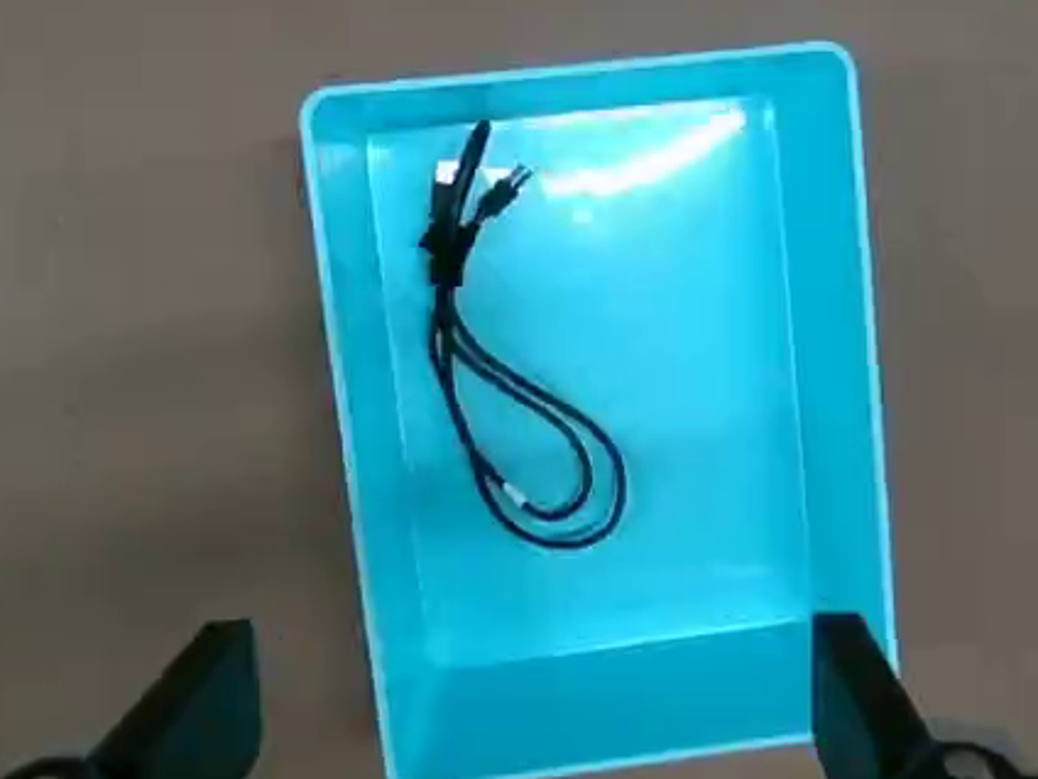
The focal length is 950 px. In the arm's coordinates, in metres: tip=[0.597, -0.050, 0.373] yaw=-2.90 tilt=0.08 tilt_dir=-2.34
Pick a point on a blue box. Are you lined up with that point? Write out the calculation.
Blue box: pixel (676, 273)
Spot straight below the gripper: (536, 344)
Error right in the image ≈ 0.076 m
Error up in the image ≈ 0.038 m
Image right, in the arm's axes = (cos(yaw), sin(yaw)) = (cos(-2.90), sin(-2.90)) = (-0.971, -0.239)
Image up, in the arm's axes = (-sin(yaw), cos(yaw)) = (0.239, -0.971)
Move = error right × image right + error up × image up = 0.076 × (-0.971, -0.239) + 0.038 × (0.239, -0.971) = (-0.065, -0.055) m
Goal = tip + move = (0.597, -0.050) + (-0.065, -0.055) = (0.532, -0.105) m
Length of the move = √((-0.065)² + (-0.055)²) = 0.085 m
Lined up (within 0.02 m)? 0.085 ≥ 0.02, so no
